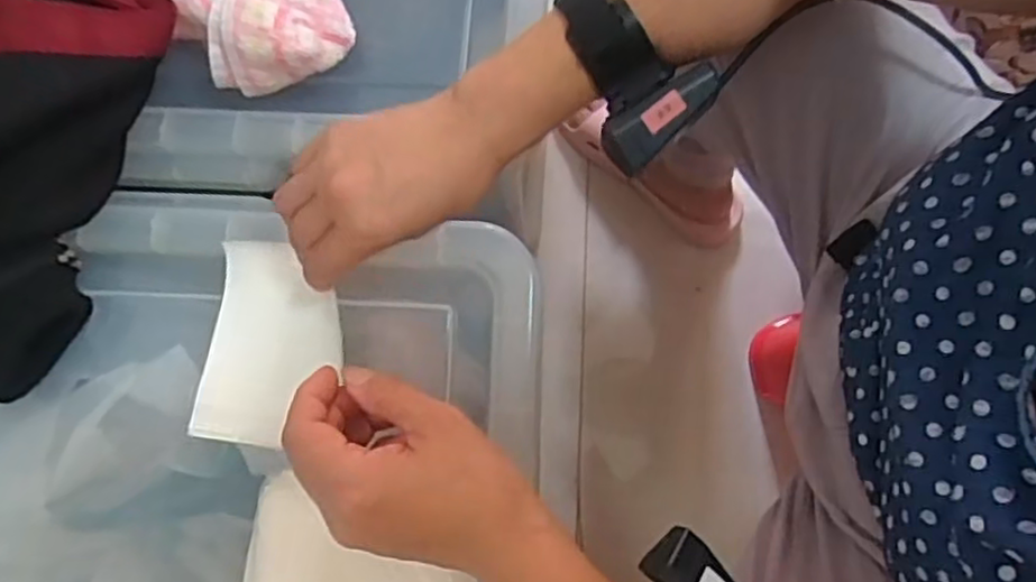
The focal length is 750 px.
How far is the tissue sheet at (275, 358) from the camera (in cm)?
44.6
